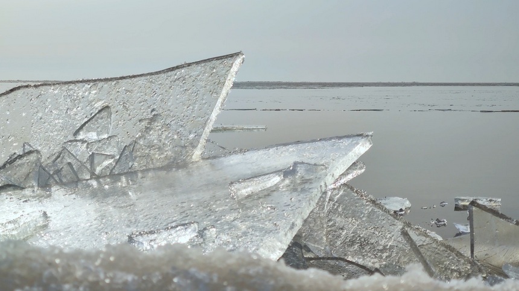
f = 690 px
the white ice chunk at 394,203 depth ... 7.9 ft
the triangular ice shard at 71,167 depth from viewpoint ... 5.3 ft
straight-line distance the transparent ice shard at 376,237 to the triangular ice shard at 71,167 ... 2.4 ft
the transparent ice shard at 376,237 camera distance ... 5.3 ft
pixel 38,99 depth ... 5.9 ft
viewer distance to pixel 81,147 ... 5.6 ft
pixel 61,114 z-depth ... 5.8 ft
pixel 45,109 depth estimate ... 5.9 ft
